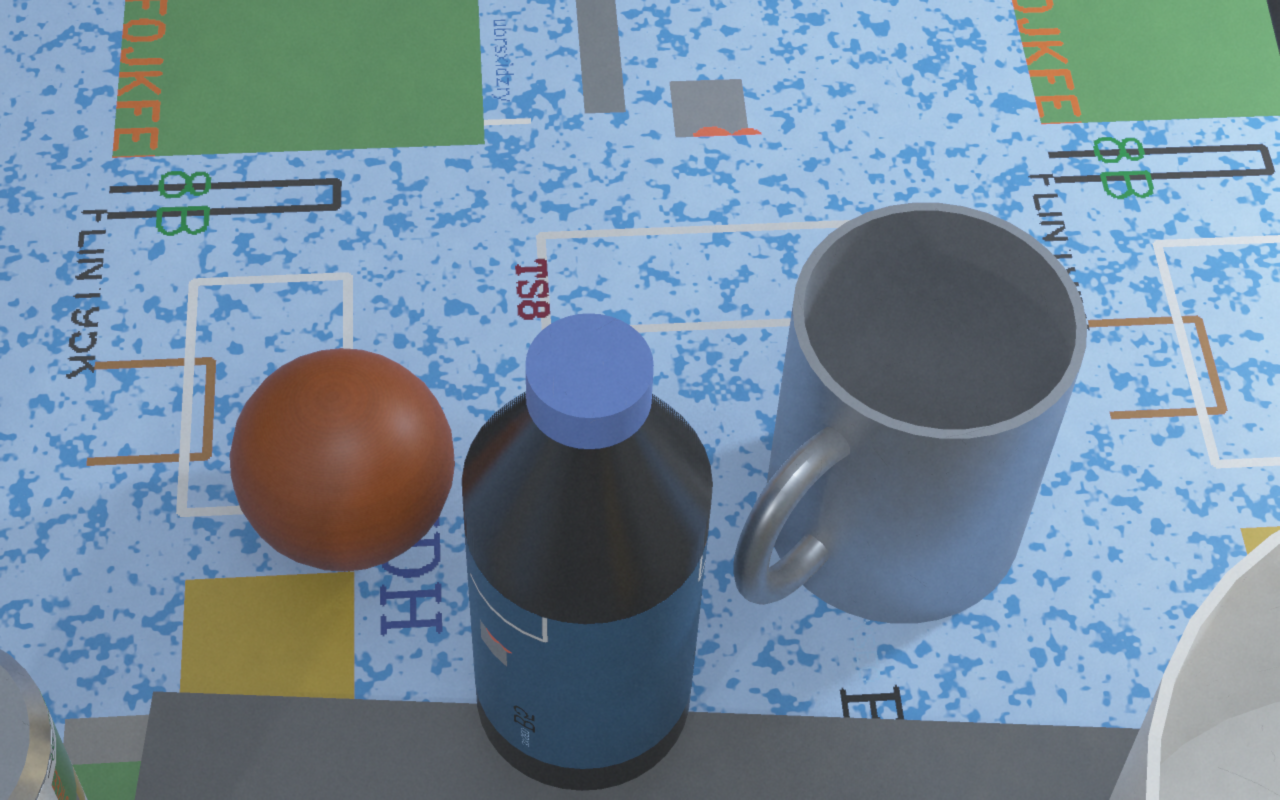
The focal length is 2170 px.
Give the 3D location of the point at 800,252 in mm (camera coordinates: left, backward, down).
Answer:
(-55, -742, -51)

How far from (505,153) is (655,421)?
0.260 m

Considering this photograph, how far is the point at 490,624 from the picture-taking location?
0.568 meters

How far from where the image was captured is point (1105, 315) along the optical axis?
2.396 ft

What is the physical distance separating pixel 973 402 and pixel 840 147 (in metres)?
0.129

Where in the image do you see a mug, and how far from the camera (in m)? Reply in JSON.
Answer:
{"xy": [923, 358], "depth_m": 0.680}

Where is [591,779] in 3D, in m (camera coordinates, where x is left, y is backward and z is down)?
(0.014, -0.620, 0.109)

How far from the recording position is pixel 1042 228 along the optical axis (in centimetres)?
75.1

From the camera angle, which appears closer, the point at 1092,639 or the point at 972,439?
the point at 972,439

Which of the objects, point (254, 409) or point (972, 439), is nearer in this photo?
point (972, 439)

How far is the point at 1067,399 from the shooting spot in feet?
1.960

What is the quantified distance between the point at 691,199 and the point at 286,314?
14.5 centimetres

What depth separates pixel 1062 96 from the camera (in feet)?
2.580

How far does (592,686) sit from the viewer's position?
57.1 centimetres

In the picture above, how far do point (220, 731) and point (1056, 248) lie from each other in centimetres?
32.5

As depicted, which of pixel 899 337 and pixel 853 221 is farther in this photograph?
pixel 899 337

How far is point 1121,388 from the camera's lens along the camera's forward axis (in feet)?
2.340

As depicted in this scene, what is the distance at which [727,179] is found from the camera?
0.759m
